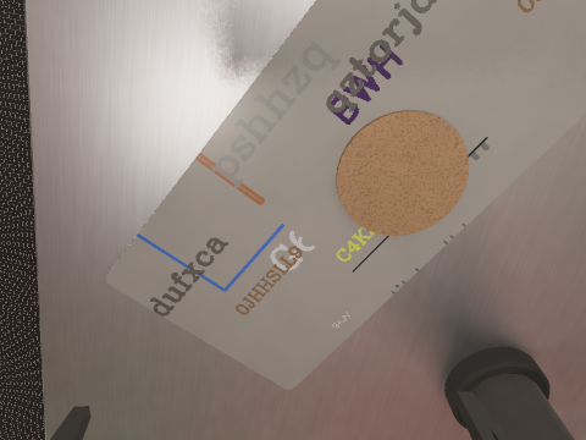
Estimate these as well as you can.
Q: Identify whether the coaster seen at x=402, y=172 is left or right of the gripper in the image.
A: Confirmed: right.
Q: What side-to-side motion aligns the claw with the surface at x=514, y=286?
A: Close to 21.4 cm to the right.
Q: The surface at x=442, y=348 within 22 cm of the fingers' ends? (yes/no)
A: no
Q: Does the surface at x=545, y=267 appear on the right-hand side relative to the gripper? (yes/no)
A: yes
